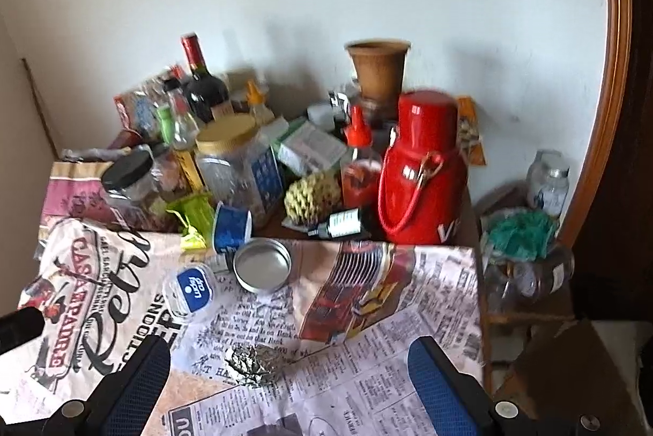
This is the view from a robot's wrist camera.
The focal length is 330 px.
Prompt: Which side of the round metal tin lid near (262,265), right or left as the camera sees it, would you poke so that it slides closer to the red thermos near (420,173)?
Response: Left

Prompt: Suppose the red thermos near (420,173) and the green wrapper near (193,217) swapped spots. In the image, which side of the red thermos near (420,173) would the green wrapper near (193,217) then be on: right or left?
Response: Right

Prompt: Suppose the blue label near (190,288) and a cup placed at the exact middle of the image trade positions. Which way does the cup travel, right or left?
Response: Left

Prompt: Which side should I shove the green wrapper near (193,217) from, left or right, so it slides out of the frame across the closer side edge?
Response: Right

